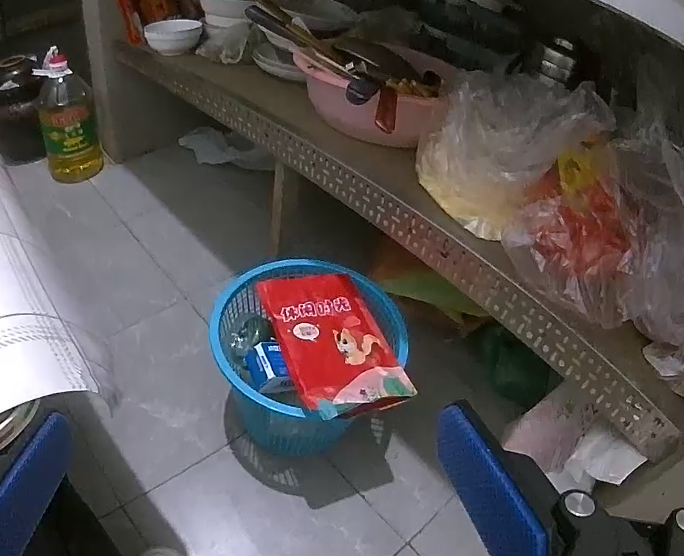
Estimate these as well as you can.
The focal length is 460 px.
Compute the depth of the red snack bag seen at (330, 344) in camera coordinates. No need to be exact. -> approximately 22 in
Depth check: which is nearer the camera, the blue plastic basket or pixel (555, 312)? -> pixel (555, 312)
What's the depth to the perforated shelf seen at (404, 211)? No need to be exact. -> approximately 21 in
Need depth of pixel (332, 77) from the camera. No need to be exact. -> approximately 22 in
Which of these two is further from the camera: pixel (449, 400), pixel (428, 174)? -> pixel (449, 400)
